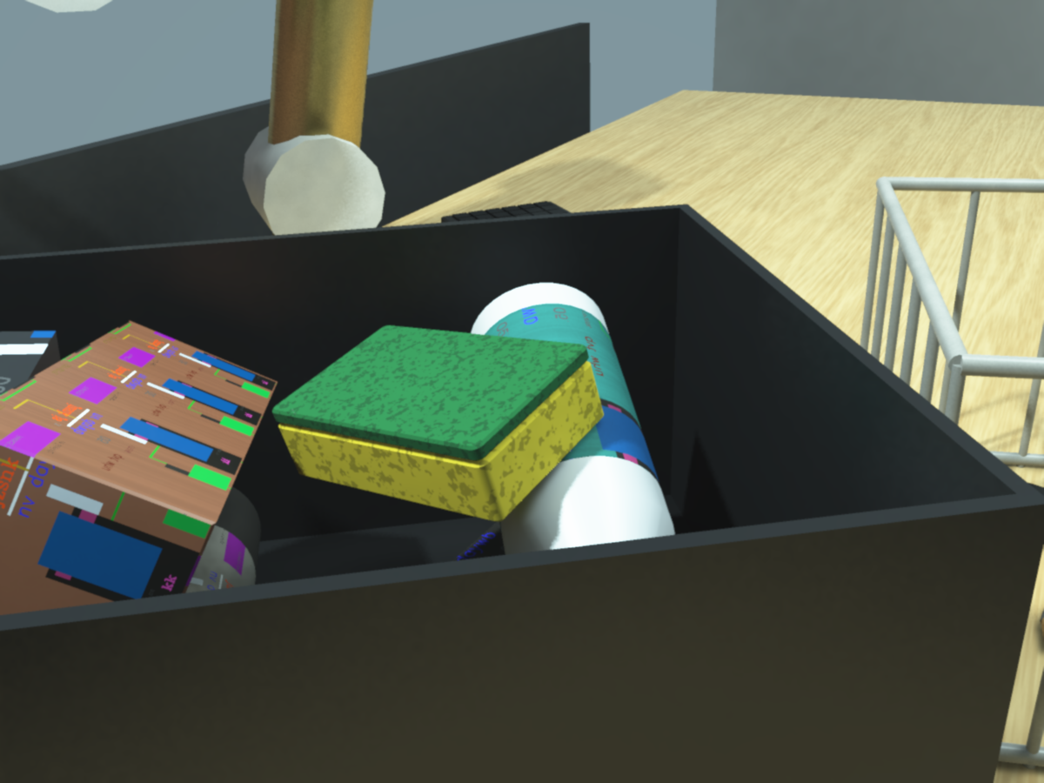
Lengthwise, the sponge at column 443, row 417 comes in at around 12.0 cm.
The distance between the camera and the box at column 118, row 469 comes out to 28.6 cm.
